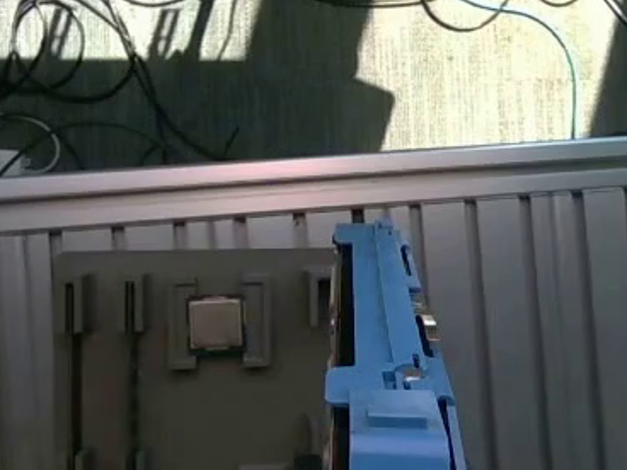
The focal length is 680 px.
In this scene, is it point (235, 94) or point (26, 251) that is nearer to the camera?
point (26, 251)

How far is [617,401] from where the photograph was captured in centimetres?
47.4

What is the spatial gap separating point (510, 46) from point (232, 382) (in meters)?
1.127

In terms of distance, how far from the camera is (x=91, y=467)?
429 mm

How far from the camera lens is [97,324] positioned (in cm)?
43.4

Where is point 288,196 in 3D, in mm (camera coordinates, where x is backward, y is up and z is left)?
(-459, 26, 16)

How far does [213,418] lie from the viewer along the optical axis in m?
0.441

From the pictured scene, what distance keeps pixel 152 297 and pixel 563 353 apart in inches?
11.24

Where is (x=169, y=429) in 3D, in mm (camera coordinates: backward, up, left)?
(-438, -125, 92)

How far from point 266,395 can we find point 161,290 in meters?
0.097

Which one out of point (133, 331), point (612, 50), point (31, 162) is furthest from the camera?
point (612, 50)

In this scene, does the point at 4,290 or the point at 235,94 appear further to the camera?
the point at 235,94

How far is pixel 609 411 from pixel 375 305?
0.380m

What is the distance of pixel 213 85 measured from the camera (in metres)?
1.304

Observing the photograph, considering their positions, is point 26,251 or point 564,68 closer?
point 26,251

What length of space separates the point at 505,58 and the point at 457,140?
0.198 m

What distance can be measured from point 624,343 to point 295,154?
2.987ft

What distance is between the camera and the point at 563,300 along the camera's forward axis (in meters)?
0.472

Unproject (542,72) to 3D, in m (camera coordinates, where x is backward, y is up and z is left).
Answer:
(-1.358, 0.336, -0.473)

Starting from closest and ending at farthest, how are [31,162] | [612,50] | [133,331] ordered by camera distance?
1. [133,331]
2. [31,162]
3. [612,50]

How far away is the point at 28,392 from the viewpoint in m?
0.445

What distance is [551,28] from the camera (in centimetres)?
135.9

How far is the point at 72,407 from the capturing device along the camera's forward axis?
0.431 metres
